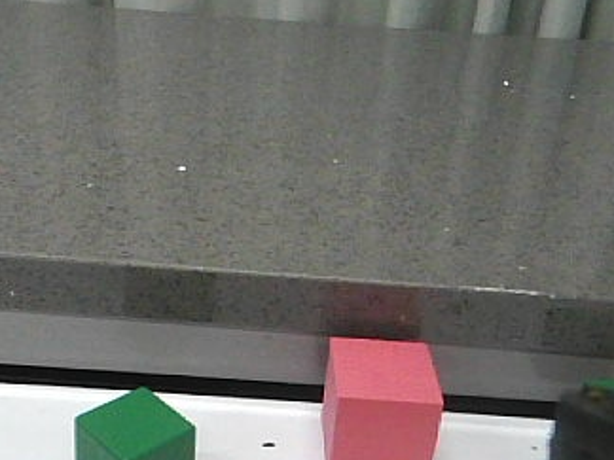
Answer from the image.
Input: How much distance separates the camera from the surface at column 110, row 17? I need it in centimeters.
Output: 106.3
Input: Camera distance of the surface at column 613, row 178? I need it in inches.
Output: 29.6
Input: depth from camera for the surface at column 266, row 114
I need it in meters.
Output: 0.816
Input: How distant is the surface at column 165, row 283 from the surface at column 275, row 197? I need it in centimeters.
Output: 12.8
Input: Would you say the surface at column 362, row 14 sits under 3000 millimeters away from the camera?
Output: Yes.
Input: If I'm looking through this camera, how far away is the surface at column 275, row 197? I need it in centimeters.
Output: 66.4
